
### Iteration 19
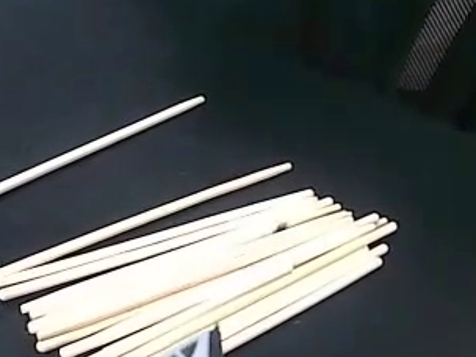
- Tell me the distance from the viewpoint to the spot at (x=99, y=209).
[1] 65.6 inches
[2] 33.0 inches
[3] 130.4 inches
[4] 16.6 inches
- 4
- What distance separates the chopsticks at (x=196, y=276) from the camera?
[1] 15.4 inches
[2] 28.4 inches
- 1
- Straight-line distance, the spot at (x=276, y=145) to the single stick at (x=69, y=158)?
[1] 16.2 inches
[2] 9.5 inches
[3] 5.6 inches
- 3

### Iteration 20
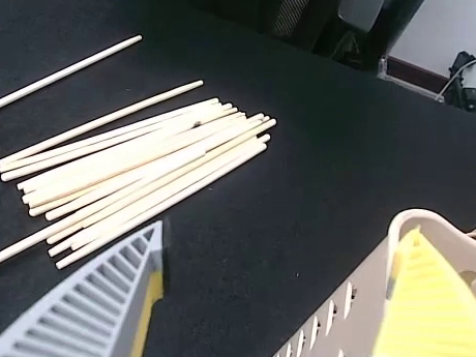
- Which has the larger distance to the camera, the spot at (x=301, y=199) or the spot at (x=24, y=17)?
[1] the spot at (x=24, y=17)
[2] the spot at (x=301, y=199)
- 1
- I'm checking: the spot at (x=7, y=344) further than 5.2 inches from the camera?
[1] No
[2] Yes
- 1
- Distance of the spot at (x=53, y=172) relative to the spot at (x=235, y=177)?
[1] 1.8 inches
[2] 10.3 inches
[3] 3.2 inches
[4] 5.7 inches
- 4
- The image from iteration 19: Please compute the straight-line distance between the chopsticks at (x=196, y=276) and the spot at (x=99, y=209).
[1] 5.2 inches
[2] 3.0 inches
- 2
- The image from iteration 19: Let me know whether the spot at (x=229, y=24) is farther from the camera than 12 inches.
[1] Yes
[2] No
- 1

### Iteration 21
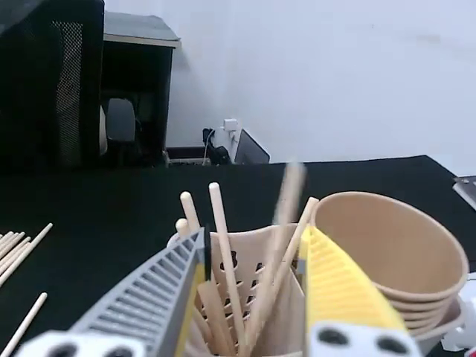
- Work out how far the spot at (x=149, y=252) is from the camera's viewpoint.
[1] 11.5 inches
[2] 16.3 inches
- 2
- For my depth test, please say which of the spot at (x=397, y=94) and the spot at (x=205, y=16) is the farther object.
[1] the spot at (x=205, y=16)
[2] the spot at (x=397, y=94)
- 1
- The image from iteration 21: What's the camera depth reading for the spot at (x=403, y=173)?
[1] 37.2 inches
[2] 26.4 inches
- 2
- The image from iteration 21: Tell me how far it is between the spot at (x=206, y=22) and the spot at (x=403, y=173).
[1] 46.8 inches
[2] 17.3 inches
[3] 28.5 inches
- 1
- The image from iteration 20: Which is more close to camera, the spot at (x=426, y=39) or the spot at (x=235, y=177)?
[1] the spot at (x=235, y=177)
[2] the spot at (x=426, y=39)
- 1
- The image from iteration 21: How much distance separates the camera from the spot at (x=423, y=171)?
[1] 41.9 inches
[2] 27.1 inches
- 2
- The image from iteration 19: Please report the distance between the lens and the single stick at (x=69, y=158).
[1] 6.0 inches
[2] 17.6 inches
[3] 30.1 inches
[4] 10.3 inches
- 2
